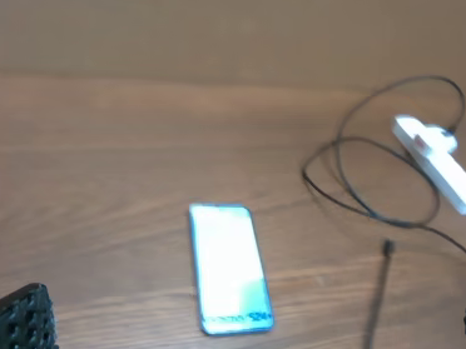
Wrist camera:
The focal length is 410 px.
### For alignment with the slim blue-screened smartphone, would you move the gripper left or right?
Left

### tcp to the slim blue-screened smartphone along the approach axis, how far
Roughly 27.0 centimetres

